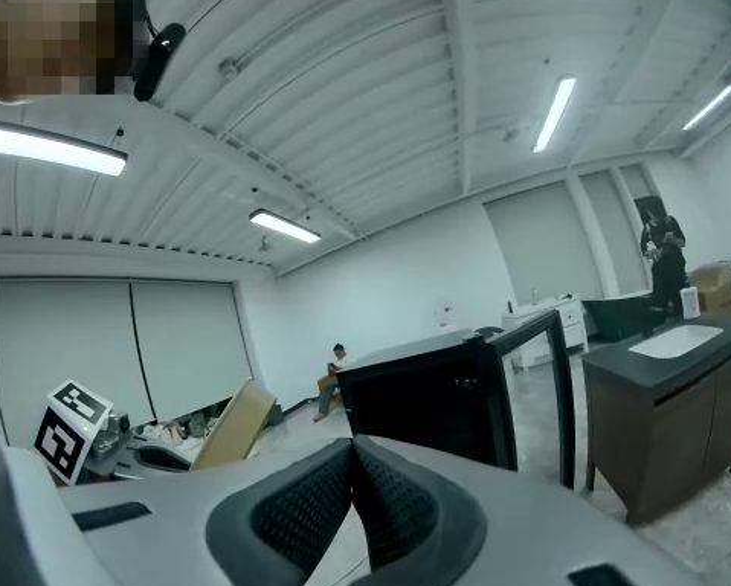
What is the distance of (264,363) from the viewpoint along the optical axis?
3.807 m

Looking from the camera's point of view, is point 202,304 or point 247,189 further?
point 202,304

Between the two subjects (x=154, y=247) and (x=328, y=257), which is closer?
(x=154, y=247)

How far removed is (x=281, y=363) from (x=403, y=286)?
2.721m

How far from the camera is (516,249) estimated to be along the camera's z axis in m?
3.353

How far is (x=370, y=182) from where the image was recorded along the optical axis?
2.991 m

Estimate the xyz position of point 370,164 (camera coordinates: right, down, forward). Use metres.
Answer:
(0.061, -1.541, 2.617)

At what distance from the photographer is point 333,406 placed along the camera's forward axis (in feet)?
11.242

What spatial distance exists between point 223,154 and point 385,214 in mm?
2818

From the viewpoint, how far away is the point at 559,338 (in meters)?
0.574

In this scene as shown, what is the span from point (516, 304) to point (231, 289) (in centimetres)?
484.5

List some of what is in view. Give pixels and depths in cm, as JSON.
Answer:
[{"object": "fridge", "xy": [426, 396], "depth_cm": 57.8}]

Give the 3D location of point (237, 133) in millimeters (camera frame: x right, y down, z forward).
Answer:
(-1050, -1375, 1621)

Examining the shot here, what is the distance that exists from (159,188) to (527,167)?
491.1cm

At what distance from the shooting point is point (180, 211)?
2.158 m

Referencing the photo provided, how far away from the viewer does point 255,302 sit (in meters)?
4.067

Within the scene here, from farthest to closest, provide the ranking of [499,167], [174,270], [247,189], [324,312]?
[324,312]
[499,167]
[174,270]
[247,189]

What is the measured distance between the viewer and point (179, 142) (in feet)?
4.146
